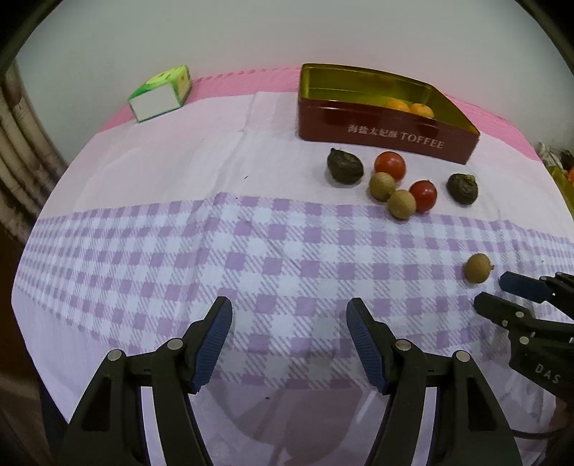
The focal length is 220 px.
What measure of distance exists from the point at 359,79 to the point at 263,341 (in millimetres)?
389

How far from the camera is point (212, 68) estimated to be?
370 mm

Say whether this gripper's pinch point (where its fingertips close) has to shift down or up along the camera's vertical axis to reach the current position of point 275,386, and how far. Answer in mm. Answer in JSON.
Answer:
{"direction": "down", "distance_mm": 49}

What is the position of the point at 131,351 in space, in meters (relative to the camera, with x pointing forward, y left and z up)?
(0.118, 0.116, -0.081)

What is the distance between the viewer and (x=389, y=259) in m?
0.147

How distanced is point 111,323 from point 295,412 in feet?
0.507

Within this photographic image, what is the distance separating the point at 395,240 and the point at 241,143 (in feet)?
0.608

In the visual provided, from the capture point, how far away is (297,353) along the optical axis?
118 mm

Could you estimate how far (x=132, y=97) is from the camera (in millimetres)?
254

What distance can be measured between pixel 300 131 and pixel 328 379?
0.749 feet

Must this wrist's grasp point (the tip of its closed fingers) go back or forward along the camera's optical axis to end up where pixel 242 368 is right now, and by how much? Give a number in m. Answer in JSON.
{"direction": "back", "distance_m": 0.018}

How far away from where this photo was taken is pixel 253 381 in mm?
109

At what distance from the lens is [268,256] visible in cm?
14.9

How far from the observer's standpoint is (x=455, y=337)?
0.113m

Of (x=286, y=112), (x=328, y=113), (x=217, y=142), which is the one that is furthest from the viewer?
(x=286, y=112)

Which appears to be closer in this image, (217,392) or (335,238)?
(217,392)

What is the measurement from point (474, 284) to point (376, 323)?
0.408 ft

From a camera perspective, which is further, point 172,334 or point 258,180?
point 258,180

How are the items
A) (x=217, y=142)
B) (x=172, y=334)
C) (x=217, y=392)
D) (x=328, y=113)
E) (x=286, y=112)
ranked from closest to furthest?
(x=217, y=392), (x=172, y=334), (x=328, y=113), (x=217, y=142), (x=286, y=112)

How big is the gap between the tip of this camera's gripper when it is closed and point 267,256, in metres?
0.035

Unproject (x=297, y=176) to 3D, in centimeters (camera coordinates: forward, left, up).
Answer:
(19.2, -0.8, 5.9)

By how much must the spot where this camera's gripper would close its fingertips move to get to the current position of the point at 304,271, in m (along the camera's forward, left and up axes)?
(0.014, -0.011, 0.015)

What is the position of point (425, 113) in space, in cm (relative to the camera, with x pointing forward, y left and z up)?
(22.0, -18.7, 17.6)

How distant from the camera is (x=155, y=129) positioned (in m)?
0.270

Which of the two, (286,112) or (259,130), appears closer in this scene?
(259,130)

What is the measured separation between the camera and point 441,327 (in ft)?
0.389

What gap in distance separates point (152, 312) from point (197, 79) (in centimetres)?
52.2
